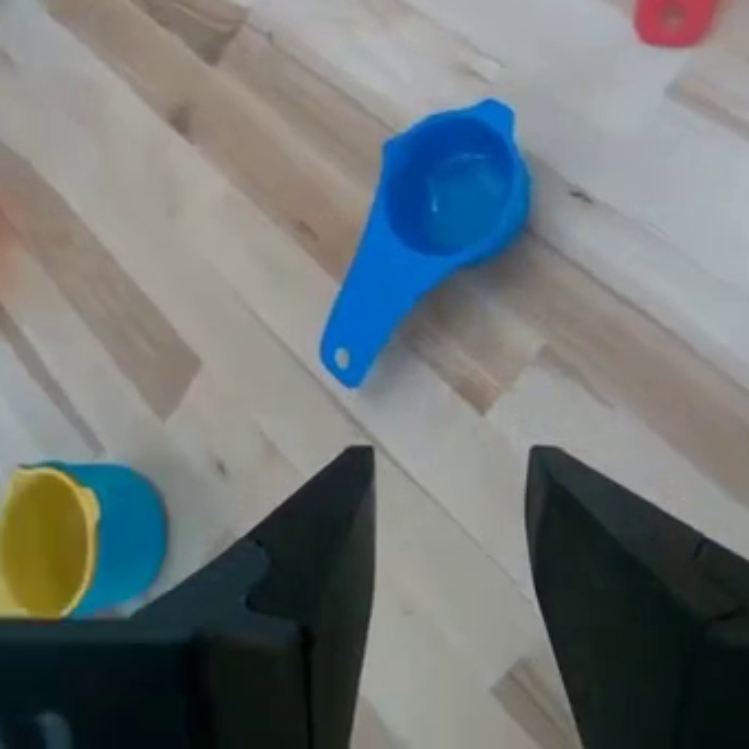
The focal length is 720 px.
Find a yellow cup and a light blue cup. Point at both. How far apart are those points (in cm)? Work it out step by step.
Yellow cup: pixel (47, 540), depth: about 40.3 cm
Light blue cup: pixel (128, 498), depth: about 38.6 cm
Difference across the image: about 5.9 cm
Depth difference = 40.3 - 38.6 = 1.7 cm
Total distance = sqrt(difference across the image^2 + depth difference^2) = sqrt(5.9^2 + 1.7^2) = 6.1 cm
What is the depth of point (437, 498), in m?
0.330
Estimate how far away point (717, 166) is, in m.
0.284
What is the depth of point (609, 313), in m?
0.300
